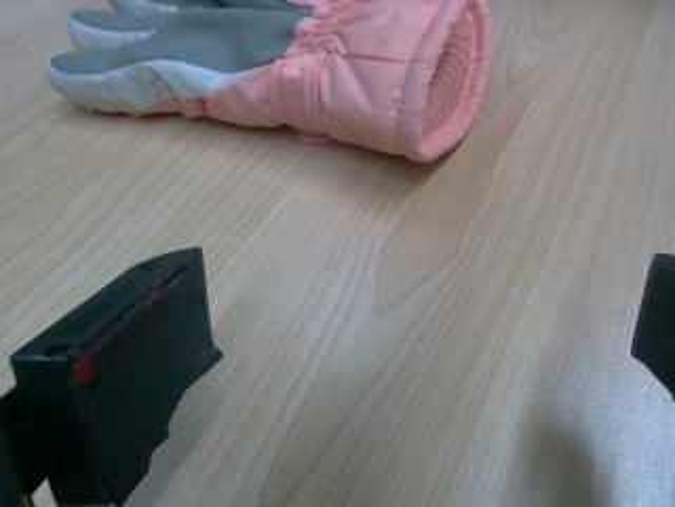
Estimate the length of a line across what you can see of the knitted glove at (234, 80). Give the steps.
True span: about 18.8 cm
Edges: (51, 80), (486, 80)
Span in the image = 486 - 51 = 435 px
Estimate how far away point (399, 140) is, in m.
0.156
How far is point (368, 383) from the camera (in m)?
0.122
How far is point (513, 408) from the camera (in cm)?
11.5
